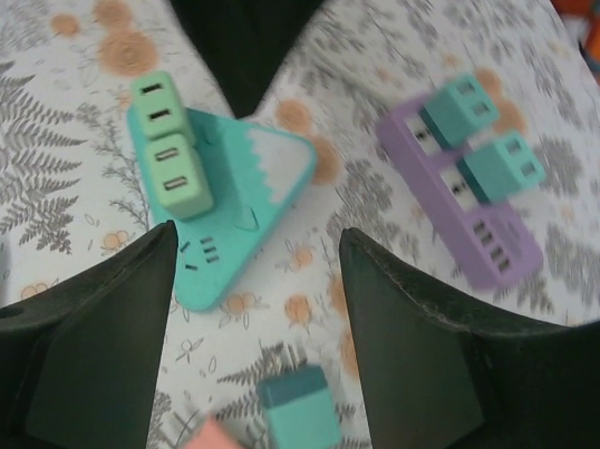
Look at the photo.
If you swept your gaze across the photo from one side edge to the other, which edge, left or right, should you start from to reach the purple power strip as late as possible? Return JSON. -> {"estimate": "left"}
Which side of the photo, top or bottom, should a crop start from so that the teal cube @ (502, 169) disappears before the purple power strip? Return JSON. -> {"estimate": "top"}
